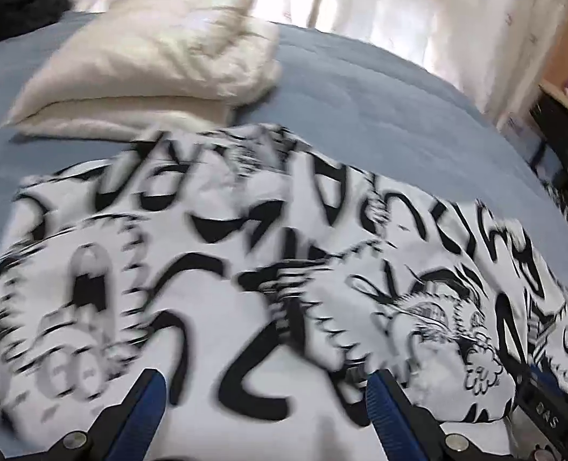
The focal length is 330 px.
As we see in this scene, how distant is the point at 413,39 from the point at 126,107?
1188mm

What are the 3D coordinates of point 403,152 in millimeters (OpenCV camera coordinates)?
(161, -110, 421)

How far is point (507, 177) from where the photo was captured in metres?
0.52

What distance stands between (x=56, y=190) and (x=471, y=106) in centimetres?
106.8

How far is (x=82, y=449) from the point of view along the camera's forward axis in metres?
0.05

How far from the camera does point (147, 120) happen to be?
302 mm

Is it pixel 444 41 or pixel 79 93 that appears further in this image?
pixel 444 41

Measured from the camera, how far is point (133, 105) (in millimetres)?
296

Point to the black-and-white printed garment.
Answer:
(242, 269)

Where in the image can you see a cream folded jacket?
[155,59]

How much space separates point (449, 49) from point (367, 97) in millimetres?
831

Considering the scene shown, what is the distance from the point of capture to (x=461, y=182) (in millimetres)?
424

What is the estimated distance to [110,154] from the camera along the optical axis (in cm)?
27.3

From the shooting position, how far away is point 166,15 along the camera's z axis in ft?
0.94

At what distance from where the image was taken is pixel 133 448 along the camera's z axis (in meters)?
0.07

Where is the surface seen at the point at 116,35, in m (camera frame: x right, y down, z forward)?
(-0.157, -0.202, 0.257)

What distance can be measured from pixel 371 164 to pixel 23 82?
54.1cm

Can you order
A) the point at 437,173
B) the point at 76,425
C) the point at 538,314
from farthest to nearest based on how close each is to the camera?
the point at 437,173, the point at 538,314, the point at 76,425

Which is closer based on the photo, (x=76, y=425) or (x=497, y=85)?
(x=76, y=425)
